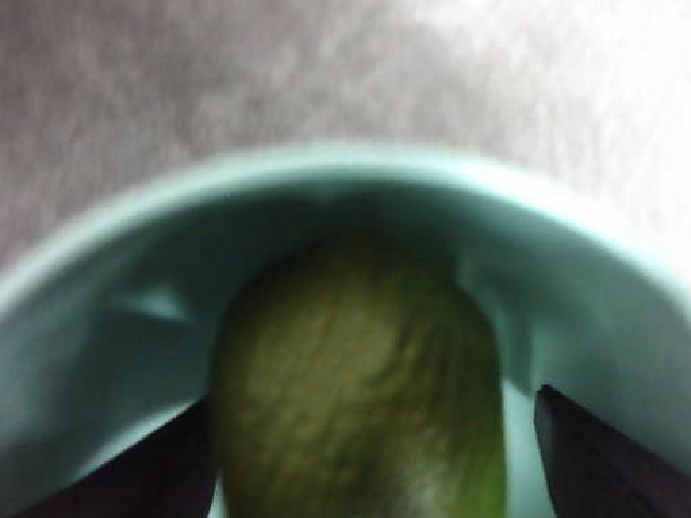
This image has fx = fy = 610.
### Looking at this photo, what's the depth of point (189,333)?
It's 126 mm away.

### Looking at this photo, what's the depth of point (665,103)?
It's 131 mm away.

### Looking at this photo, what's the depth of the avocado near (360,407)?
It's 87 mm away.

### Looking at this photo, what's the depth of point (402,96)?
It's 125 mm away.

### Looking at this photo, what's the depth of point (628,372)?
It's 132 mm away.

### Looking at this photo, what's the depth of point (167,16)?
It's 119 mm away.

